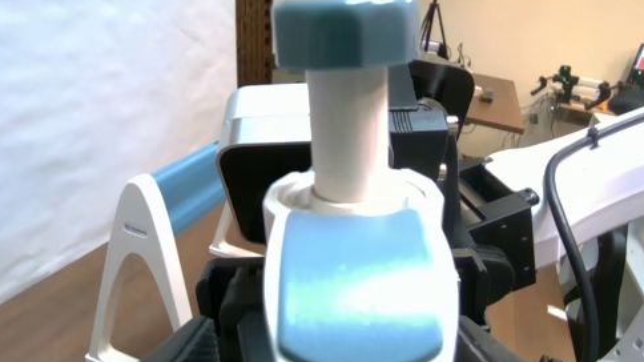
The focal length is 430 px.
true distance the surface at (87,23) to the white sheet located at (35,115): 6.5 inches
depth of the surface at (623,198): 10.0 inches
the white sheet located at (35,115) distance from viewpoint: 23.9 inches
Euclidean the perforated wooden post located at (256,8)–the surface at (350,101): 45.6 inches
